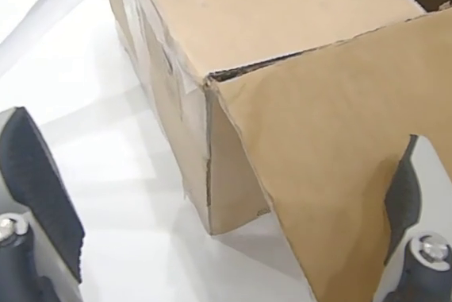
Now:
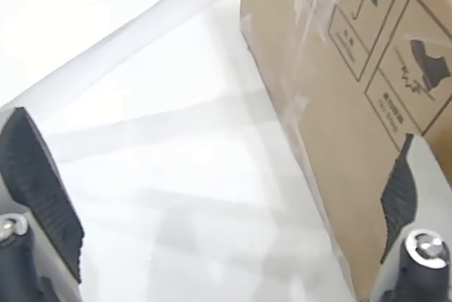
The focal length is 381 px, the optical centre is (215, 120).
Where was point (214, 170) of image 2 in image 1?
[99, 159]
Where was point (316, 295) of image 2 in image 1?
[184, 239]
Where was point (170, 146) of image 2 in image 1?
[62, 147]
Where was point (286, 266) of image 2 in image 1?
[160, 223]
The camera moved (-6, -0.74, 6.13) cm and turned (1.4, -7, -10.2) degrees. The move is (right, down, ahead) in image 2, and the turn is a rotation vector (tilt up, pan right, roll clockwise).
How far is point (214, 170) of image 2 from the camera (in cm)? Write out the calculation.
Match in image 1: (99, 159)
Lens distortion: small
Without the rotation = (99, 159) rotated by (-1.4, 7, 10.2) degrees = (142, 151)
Parallax in x = 142 - 214 = -72 px
Pixels from centre = 142 - 215 = -73 px
Depth = (focal length * move right - pixels from centre * move ahead) / parallax = (381 * (-6) - (-73) * 6.13) / (-72) = (-2286 - (-447.49)) / (-72) = -1838.51 / (-72) = 25.5 cm
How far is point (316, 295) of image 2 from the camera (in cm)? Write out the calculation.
Match in image 1: (184, 239)
Lens distortion: small
Without the rotation = (184, 239) rotated by (-1.4, 7, 10.2) degrees = (209, 245)
Parallax in x = 209 - 316 = -107 px
Pixels from centre = 209 - 215 = -6 px
Depth = (focal length * move right - pixels from centre * move ahead) / parallax = (381 * (-6) - (-6) * 6.13) / (-107) = (-2286 - (-36.78)) / (-107) = -2249.22 / (-107) = 21.0 cm
